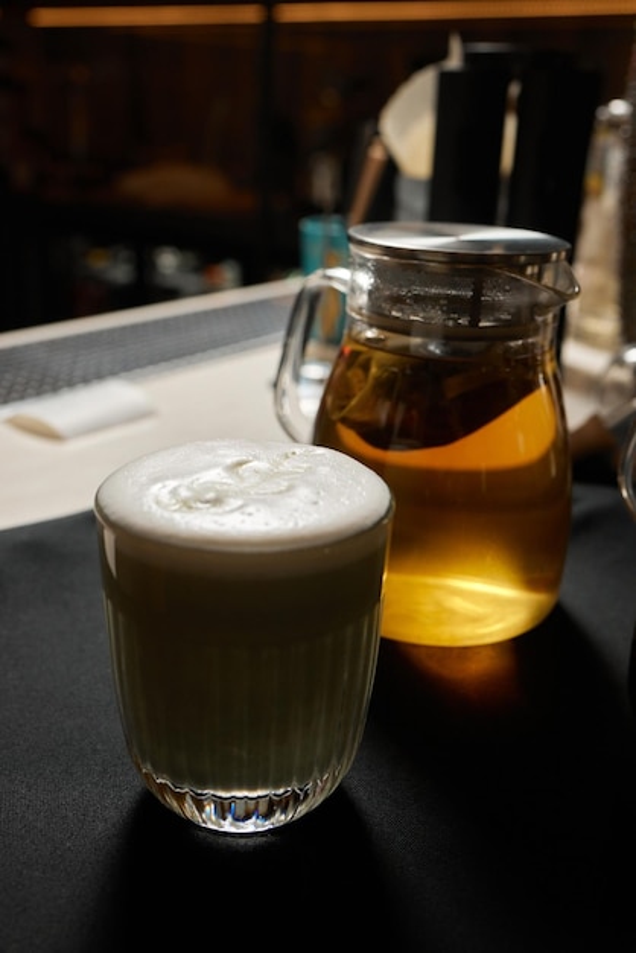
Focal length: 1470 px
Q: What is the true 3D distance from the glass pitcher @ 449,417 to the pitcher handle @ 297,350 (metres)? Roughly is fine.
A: 0.12 m
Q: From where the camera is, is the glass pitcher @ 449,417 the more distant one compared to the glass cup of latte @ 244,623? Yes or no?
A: yes
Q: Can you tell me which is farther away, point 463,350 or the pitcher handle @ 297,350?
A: the pitcher handle @ 297,350
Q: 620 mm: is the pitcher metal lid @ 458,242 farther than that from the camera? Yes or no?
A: no
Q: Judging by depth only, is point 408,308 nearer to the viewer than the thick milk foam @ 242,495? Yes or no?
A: no
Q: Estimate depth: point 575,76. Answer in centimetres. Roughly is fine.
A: 76 cm
